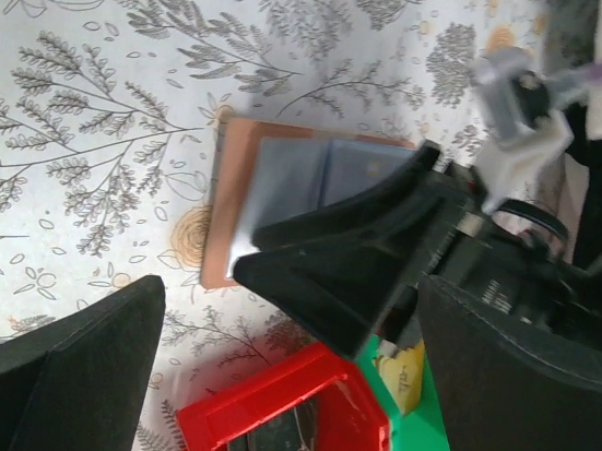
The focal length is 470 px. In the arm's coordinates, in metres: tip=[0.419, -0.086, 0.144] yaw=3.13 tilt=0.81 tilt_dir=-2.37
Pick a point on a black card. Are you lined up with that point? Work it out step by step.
Black card: pixel (282, 439)
Spot straight below the gripper: (148, 188)
Gap right in the picture: about 0.069 m
Gap up in the picture: about -0.193 m
Picture right, in the arm's axes = (cos(yaw), sin(yaw)) = (cos(3.13), sin(3.13)) = (-1.000, 0.012)
Picture up, in the arm's axes = (-sin(yaw), cos(yaw)) = (-0.012, -1.000)
Move = gap right * picture right + gap up * picture up = 0.069 * (-1.000, 0.012) + (-0.193) * (-0.012, -1.000) = (-0.067, 0.194) m
Target = tip + move = (0.419, -0.086) + (-0.067, 0.194) = (0.352, 0.108) m
Distance to move = sqrt((-0.067)^2 + 0.194^2) = 0.205 m
Lined up (within 0.02 m)? 0.205 >= 0.02, so no
